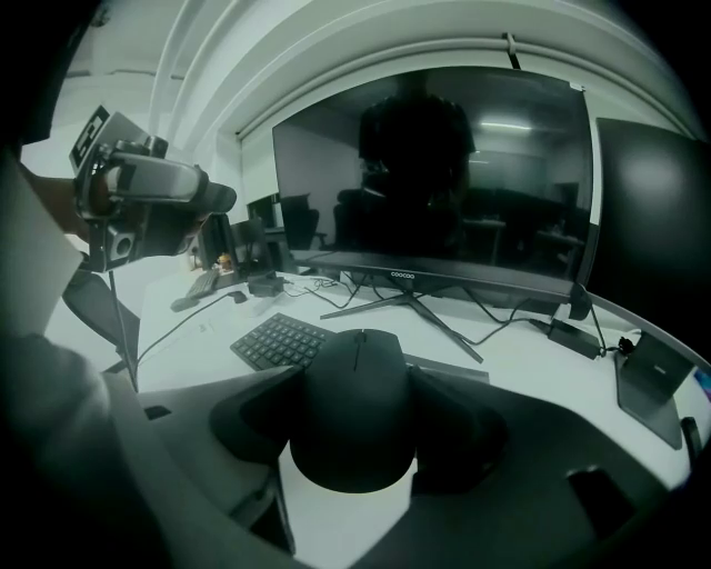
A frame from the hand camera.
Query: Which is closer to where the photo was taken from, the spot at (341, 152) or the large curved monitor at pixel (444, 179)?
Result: the large curved monitor at pixel (444, 179)
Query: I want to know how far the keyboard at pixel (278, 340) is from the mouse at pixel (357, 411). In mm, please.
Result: around 258 millimeters
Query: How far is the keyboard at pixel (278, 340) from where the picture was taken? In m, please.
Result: around 0.29 meters
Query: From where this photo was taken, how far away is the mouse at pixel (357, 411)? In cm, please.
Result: around 8 centimeters
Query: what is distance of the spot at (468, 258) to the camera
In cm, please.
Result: around 24 centimeters
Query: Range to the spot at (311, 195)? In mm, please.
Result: around 325 millimeters
